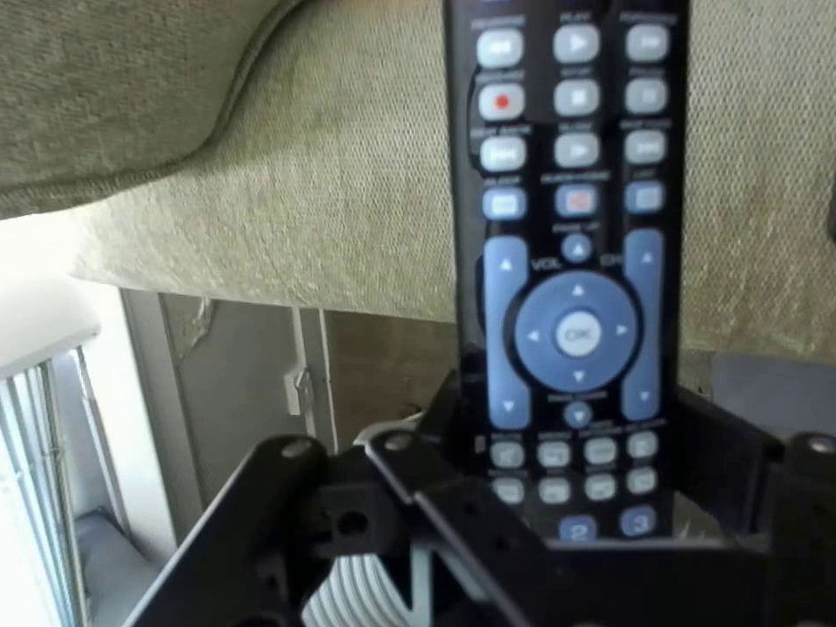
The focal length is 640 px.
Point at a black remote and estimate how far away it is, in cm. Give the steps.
Location: (563, 66)
Endpoints: (458, 270), (679, 270)
Span in the image = 679 - 458 = 221 px
Actual span: about 4.7 cm
Depth = focal length * actual span / span in the image = 640 * 4.7 / 221 = 13.6 cm
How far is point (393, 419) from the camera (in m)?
1.363
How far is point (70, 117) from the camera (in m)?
0.350
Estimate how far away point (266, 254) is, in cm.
46.8
